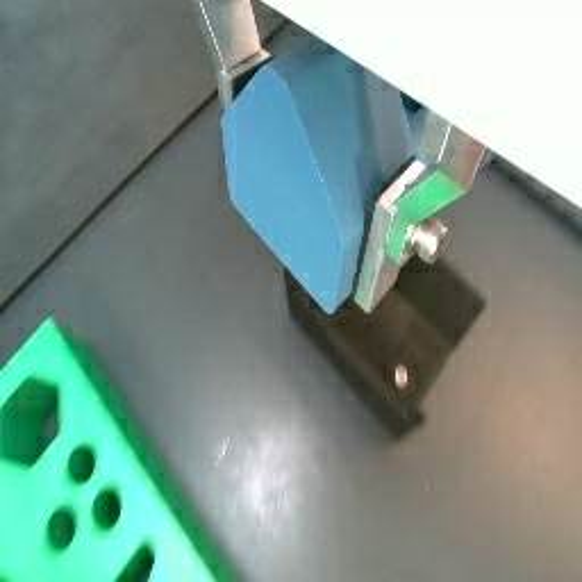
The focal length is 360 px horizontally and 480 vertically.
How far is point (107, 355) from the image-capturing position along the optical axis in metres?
0.327

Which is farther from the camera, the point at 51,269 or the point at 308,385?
the point at 51,269

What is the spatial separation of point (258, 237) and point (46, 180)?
21.0 cm

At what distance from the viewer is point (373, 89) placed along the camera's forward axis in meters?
0.128

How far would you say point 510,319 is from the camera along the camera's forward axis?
30.6cm

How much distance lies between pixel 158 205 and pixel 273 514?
253mm

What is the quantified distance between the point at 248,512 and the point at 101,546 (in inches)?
4.09

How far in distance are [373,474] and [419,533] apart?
4.4cm

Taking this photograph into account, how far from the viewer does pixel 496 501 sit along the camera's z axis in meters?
0.266

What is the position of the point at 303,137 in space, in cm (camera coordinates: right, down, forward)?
(0.6, -3.8, 11.4)

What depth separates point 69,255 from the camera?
36.3 cm

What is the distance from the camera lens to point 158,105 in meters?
0.378

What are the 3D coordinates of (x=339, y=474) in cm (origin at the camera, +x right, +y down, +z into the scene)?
(4.4, 10.7, 28.1)

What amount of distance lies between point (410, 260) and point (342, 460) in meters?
0.137

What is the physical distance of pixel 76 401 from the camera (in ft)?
0.869

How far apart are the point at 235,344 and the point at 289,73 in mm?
229

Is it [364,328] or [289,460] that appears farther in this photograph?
[364,328]

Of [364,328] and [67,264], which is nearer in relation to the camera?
[364,328]

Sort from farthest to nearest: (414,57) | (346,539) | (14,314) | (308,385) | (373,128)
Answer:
(14,314)
(308,385)
(346,539)
(373,128)
(414,57)

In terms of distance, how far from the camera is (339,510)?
274 mm

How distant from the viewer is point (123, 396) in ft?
1.032

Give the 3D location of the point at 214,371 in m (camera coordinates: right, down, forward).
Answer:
(-0.061, 0.052, 0.315)

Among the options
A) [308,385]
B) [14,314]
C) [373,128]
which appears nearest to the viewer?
[373,128]
